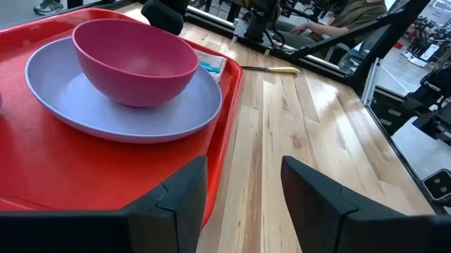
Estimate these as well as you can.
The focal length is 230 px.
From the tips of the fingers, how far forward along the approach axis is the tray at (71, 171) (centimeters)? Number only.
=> 9.9
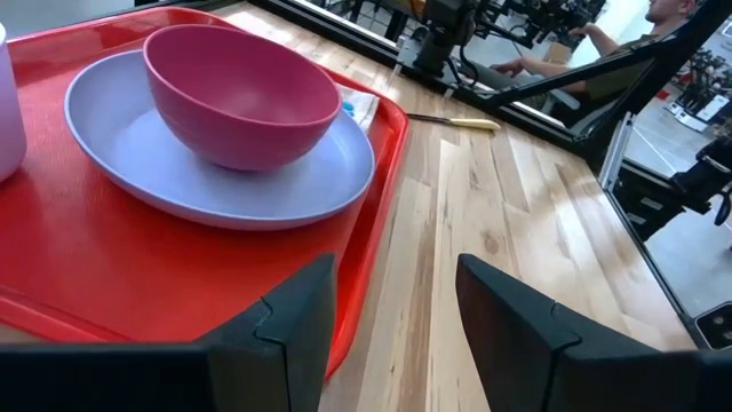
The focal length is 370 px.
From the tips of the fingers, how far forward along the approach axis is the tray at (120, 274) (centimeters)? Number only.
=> 9.7
